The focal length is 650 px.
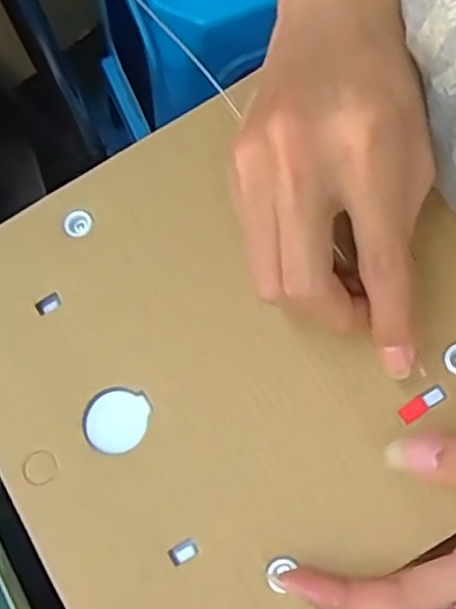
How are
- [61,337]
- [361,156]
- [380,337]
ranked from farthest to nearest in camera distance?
[61,337] > [380,337] > [361,156]

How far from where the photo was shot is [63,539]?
0.259 metres

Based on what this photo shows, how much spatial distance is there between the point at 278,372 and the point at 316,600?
0.091 m

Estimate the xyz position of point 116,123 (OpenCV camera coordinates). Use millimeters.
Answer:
(-198, -322, 1249)

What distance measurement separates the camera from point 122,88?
3.638 feet

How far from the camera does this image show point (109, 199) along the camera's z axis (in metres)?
0.313

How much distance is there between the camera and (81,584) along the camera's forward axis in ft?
0.820

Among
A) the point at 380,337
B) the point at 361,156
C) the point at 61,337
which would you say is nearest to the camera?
the point at 361,156

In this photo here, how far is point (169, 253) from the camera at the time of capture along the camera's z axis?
0.976 ft

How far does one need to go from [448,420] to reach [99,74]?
103.2cm

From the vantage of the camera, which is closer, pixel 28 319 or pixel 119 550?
pixel 119 550

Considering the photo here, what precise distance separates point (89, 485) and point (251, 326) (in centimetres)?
9.4

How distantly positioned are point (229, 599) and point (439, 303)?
5.74 inches

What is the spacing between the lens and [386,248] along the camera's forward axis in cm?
22.0

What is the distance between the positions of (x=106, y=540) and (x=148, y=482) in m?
0.028

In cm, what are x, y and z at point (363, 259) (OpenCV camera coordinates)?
(4.7, -1.5, 22.6)

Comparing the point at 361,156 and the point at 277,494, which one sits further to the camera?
the point at 277,494

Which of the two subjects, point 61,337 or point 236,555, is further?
point 61,337

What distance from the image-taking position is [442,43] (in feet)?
0.721

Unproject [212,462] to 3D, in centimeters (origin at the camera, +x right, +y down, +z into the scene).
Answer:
(-0.6, 6.6, 26.5)

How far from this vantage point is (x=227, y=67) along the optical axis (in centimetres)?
76.7

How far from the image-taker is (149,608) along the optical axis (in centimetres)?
24.3

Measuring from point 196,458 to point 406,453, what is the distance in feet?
0.282
